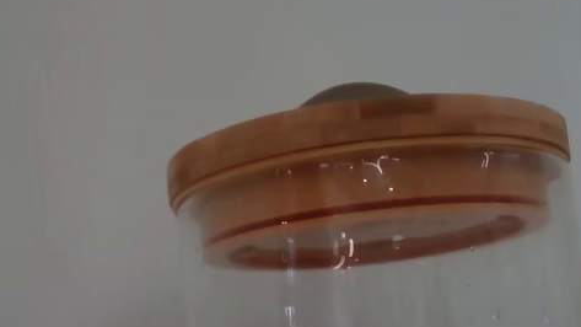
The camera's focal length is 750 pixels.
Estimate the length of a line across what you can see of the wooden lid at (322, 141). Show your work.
Physical size ≈ 13.0 cm
Edges: (169, 162), (555, 111)
Apparent size = √((555 − 169)² + (162 − 111)²) = 389 px
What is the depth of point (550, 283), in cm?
46.8
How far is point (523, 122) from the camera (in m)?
0.23
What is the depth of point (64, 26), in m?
0.38
